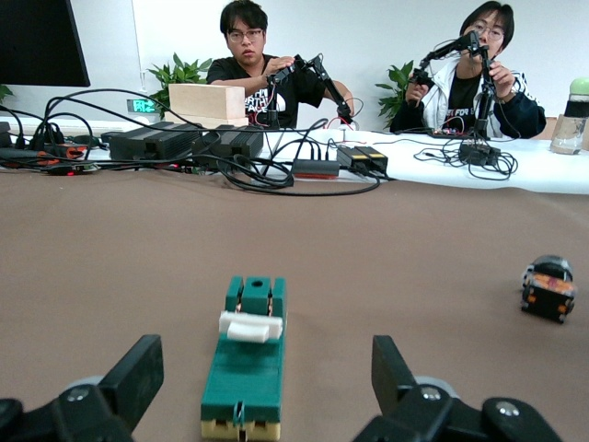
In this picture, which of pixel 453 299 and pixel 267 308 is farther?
pixel 453 299

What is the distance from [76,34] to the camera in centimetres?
74.1

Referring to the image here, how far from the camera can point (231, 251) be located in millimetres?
407

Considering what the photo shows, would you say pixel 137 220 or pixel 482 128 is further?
pixel 482 128

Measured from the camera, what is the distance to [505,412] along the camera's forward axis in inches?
3.76

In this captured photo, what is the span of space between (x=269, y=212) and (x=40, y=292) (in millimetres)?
289

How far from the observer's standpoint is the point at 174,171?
694mm

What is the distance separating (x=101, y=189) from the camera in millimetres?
591

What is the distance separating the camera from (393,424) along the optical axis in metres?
0.088

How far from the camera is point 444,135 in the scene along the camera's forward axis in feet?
4.094

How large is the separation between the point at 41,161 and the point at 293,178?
0.493 m

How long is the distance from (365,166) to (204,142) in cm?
34.2

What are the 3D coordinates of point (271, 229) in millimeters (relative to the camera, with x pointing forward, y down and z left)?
(468, 6, 33)

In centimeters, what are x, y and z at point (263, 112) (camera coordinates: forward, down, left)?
(167.7, -52.8, 15.8)

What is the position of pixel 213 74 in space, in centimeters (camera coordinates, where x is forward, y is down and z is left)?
(165.0, -70.1, 39.1)

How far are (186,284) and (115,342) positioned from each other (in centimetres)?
8.6

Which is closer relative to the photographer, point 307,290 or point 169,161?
point 307,290

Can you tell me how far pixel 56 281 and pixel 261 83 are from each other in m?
1.436

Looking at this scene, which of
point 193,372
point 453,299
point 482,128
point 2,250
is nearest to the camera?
point 193,372

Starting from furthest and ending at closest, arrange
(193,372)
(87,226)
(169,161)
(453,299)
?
(169,161) → (87,226) → (453,299) → (193,372)

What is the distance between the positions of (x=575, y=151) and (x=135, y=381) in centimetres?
134.1

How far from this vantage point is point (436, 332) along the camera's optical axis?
0.291 m

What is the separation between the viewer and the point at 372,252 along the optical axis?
420mm
